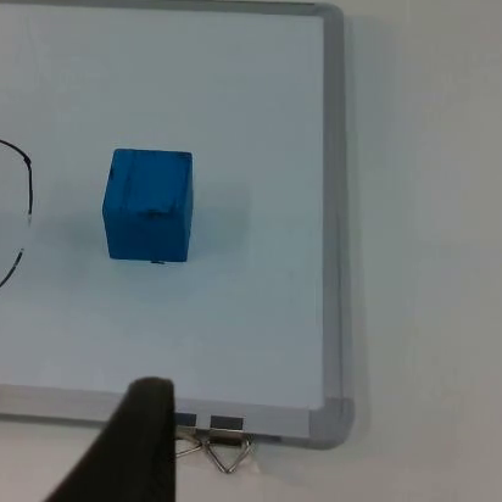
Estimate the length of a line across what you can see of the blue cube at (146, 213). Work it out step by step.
Actual size: about 6.7 cm
Edge pixels: (144, 259), (150, 150)
Apparent size = sqrt((150 - 144)^2 + (259 - 150)^2) = 109 px
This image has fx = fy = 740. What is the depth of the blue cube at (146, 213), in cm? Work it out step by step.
Depth = focal length * actual size / apparent size = 740 * 6.7 / 109 = 45.5 cm
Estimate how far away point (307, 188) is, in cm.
49.7
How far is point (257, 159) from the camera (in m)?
0.516
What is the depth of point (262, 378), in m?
0.408
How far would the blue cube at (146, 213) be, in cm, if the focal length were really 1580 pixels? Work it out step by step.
Depth = focal length * actual size / apparent size = 1580 * 6.7 / 109 = 97.1 cm
